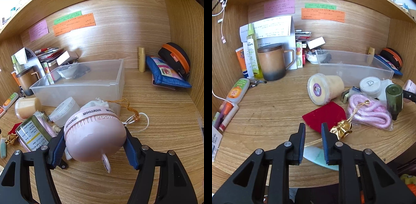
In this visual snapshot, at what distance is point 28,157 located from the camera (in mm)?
55

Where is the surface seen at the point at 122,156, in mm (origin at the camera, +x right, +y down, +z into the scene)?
(33, 85, 133)

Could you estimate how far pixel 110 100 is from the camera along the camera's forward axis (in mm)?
182

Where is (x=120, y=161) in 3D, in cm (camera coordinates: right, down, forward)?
(3.1, 9.0, 12.7)

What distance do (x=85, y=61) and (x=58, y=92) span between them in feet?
0.894

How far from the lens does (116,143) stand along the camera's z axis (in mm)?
81

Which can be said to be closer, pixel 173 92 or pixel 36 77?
pixel 173 92

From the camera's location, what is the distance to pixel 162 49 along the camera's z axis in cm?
26.0

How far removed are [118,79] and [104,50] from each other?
28.1cm

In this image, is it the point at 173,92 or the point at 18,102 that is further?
the point at 173,92

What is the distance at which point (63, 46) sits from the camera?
15.35 inches

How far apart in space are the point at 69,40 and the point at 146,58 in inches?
13.64

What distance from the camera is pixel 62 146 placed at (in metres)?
0.083

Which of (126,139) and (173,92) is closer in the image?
(126,139)

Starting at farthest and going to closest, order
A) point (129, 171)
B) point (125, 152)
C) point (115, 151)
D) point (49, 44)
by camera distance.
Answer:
point (49, 44), point (125, 152), point (129, 171), point (115, 151)

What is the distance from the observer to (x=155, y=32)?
27.4cm

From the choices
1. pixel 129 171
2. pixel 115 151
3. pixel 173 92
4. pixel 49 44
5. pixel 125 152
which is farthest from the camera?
pixel 49 44

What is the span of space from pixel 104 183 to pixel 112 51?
1.415 feet

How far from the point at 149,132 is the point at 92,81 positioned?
25.3 centimetres

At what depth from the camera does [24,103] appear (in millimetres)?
196

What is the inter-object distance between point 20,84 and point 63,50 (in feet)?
0.851

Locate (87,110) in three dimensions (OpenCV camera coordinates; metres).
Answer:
(-0.014, 0.008, 0.088)

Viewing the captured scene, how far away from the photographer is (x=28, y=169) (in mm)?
49
